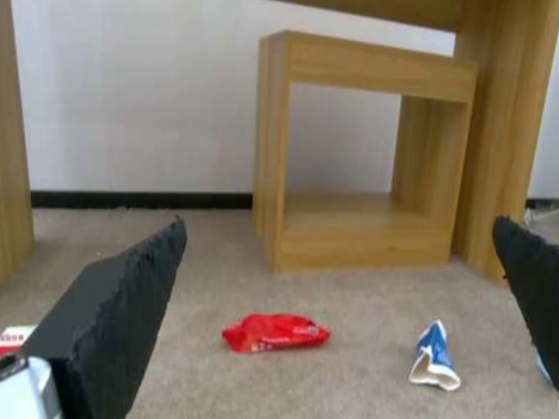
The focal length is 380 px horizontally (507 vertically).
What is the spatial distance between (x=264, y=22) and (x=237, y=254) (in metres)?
0.663

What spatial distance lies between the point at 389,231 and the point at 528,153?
0.410 meters

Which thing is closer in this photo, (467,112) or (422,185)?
(467,112)

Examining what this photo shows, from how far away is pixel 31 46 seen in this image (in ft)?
4.080

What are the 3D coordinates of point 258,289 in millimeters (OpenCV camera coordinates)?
(-55, 154, 957)

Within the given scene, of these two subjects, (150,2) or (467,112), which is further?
(150,2)

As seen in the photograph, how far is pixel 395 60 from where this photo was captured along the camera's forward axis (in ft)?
3.322

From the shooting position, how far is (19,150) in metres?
1.014

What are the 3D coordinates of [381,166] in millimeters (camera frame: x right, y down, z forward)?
(429, -137, 1579)

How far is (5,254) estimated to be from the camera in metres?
0.922

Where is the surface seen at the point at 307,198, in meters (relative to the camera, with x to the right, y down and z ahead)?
(0.098, -0.030, 1.349)

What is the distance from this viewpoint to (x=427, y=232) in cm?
114.2

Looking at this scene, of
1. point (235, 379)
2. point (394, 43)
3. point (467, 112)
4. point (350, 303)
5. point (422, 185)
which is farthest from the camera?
point (394, 43)

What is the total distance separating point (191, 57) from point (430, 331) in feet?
3.430

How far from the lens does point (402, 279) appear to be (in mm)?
1046

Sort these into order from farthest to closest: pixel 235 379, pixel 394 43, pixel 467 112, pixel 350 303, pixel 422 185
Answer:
pixel 394 43 > pixel 422 185 > pixel 467 112 > pixel 350 303 > pixel 235 379

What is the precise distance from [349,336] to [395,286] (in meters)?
0.273

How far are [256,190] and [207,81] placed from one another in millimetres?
350

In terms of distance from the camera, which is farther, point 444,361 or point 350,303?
point 350,303

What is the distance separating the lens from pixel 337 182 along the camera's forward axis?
154.8cm

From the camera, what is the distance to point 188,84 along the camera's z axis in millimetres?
1365

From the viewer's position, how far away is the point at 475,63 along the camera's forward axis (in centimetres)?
106.2

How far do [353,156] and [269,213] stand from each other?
0.587m
